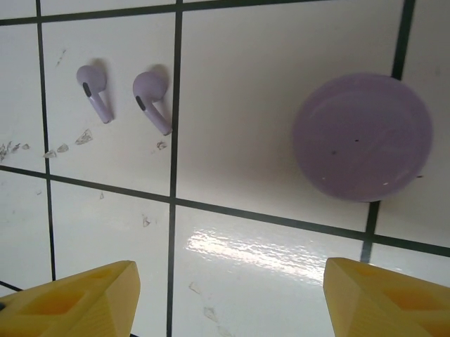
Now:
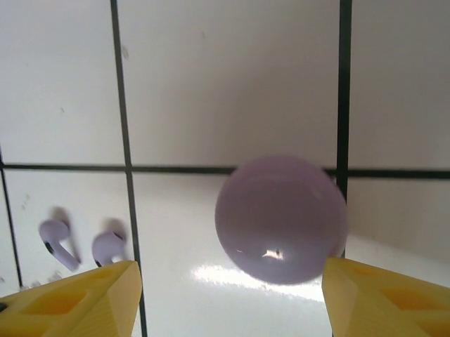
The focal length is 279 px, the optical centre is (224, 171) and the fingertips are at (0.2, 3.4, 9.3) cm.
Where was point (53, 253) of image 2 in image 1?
[90, 97]
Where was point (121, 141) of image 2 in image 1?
out of view
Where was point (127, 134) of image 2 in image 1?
out of view
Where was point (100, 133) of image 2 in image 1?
out of view
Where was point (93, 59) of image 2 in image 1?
out of view
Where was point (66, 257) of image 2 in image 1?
[101, 107]
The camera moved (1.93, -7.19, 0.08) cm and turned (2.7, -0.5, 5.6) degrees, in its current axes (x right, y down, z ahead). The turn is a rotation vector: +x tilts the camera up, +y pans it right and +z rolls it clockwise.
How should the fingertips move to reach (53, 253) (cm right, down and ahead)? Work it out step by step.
Match in image 1: (90, 97)
Lens distortion: small
Without the rotation = (90, 97) rotated by (-2.7, 0.5, -5.6) degrees = (88, 124)
Disparity in y = 124 − 253 = -129 px
Pixels from centre = 124 − 171 = -47 px
Depth = (focal length × move down − pixels from centre × move ahead) / disparity = (279 × (-7.19) − (-47) × 0.08) / (-129) = (-2006.01 − (-3.76)) / (-129) = -2002.25 / (-129) = 15.5 cm
Right of the camera ≈ -9.6 cm
Down from the camera ≈ 4.7 cm
Offset = (right, down, depth) − fingertips = (-9.6, 4.7, 15.5) − (0.2, 3.4, 9.3) = (-9.8, 1.3, 6.2) cm
Between the fingers? no
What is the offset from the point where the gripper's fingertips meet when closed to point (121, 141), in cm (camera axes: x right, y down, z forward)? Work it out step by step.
Match in image 1: out of view, so can't triangulate
Depth ≈ 13.9 cm
Right of the camera = (x − centre x) × depth / focal length = (121 − 224) × 13.9 / 279 = -5.1 cm
Down from the camera = (y − centre y) × depth / focal length = (141 − 171) × 13.9 / 279 = -1.5 cm
Offset = (right, down, depth) − fingertips = (-5.1, -1.5, 13.9) − (0.2, 3.4, 9.3) = (-5.3, -4.9, 4.6) cm
Between the fingers? no
